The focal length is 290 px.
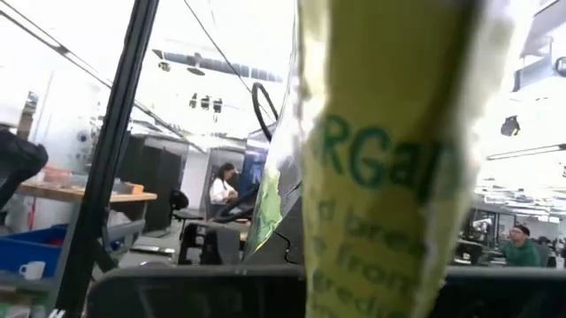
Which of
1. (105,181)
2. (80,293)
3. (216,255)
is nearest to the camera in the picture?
(80,293)

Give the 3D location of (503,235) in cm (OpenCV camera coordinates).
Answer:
(324.1, 112.1, 422.7)

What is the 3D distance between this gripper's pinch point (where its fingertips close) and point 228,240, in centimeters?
18.0

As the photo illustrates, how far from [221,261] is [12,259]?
2908 millimetres

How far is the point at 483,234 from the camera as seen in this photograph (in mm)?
4257

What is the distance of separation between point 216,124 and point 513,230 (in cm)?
464.5

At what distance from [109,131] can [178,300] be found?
1.960 feet

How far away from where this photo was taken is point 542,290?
1.32 inches

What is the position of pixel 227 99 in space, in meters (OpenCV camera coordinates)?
(-0.840, -0.871, 4.067)

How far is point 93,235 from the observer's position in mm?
543

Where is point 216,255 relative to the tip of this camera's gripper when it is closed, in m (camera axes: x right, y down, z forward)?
(-0.074, 0.068, 0.149)

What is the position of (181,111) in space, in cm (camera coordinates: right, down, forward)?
(-145.4, -67.6, 394.6)

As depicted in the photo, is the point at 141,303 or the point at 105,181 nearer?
the point at 141,303

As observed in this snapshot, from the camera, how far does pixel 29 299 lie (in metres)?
2.222

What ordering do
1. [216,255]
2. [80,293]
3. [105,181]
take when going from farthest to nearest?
[105,181], [216,255], [80,293]

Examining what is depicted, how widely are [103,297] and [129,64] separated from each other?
2.119 ft

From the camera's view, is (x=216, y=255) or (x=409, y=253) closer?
(x=409, y=253)

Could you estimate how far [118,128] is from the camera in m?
0.540

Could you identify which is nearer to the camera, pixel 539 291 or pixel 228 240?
pixel 539 291

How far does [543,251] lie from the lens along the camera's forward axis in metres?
4.155

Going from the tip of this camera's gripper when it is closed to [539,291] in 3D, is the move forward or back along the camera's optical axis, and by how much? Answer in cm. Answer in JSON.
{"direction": "back", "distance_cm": 7.6}

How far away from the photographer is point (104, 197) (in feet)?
1.770

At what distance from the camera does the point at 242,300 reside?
0.034m

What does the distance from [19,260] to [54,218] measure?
26.81 inches

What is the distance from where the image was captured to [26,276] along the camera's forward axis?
86.33 inches

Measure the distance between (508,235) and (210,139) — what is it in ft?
15.095
